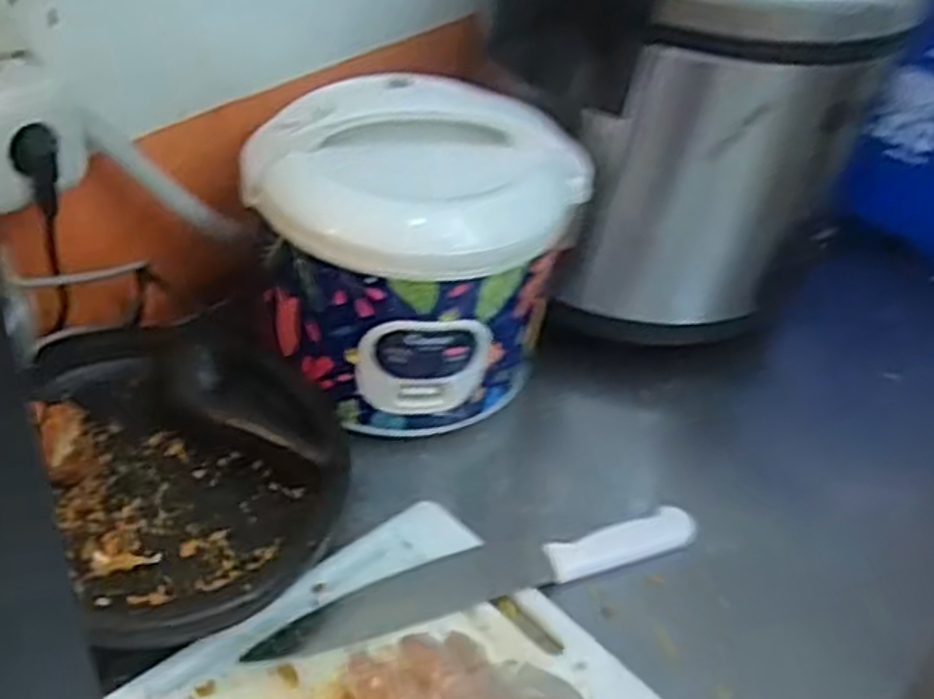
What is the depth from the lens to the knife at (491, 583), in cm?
70.0
